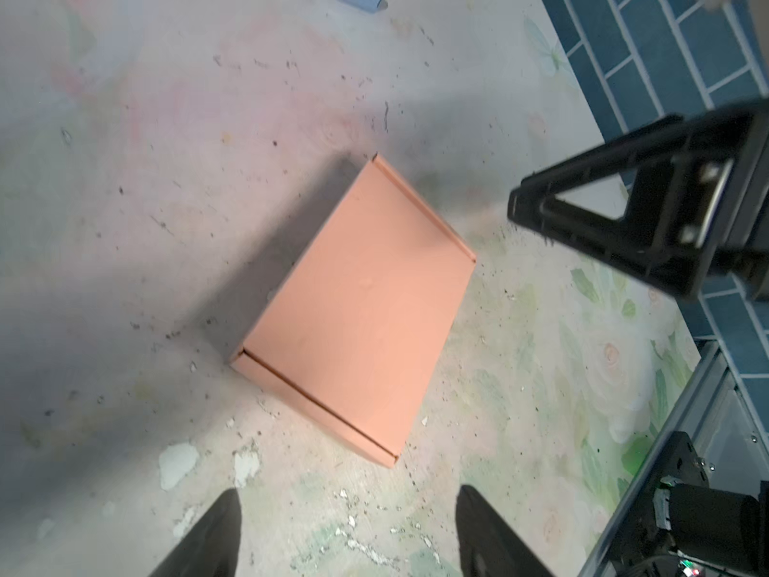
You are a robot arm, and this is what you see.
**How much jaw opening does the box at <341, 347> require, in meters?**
0.102 m

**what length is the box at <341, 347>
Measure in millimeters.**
154 mm

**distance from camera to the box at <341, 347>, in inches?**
7.0 in

